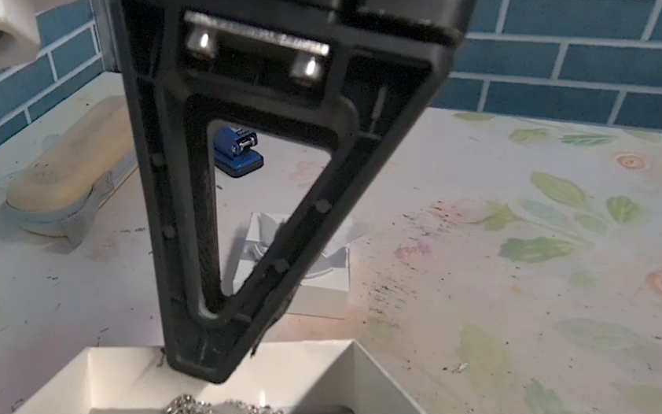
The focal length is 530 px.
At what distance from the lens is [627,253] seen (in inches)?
16.81

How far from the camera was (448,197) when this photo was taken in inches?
18.70

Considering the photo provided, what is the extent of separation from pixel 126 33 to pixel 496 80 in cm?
60.2

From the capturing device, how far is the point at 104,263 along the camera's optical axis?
1.241 ft

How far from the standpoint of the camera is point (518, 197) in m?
0.48

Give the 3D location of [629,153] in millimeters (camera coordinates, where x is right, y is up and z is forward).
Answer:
(255, 39, 548)

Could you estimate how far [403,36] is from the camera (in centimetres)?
9.2

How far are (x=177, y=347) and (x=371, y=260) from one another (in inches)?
11.49

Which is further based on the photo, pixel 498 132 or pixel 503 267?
pixel 498 132

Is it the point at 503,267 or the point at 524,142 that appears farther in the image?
the point at 524,142

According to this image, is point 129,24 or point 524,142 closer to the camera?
point 129,24

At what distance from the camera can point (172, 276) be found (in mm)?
115

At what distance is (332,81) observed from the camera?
0.308 feet

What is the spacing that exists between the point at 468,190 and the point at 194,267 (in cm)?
39.8

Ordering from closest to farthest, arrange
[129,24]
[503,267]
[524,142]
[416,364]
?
1. [129,24]
2. [416,364]
3. [503,267]
4. [524,142]

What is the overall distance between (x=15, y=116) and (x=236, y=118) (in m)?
0.59

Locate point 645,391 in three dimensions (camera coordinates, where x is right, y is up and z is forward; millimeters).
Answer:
(168, -98, 329)

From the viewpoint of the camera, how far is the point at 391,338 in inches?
13.53

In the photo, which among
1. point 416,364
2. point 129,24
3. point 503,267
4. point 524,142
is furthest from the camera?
point 524,142

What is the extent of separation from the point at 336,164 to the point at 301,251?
19mm

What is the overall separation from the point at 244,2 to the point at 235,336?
0.07 meters

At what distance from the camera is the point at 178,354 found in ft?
0.39

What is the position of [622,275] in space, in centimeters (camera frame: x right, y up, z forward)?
(19.0, -4.7, 40.8)
